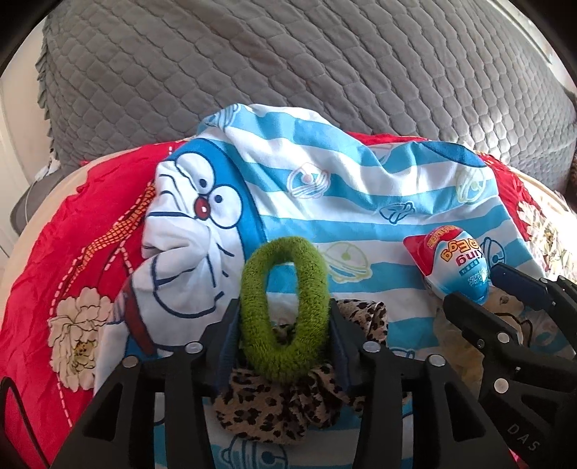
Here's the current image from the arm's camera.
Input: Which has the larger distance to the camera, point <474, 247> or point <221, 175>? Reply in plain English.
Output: It's point <221, 175>.
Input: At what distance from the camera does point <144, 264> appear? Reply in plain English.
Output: Its depth is about 3.9 inches.
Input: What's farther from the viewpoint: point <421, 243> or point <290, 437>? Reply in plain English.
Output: Point <421, 243> is the more distant one.
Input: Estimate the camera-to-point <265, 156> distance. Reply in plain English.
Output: Estimated at 5.8 inches.
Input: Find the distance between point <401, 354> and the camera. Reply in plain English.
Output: 4.4 inches.
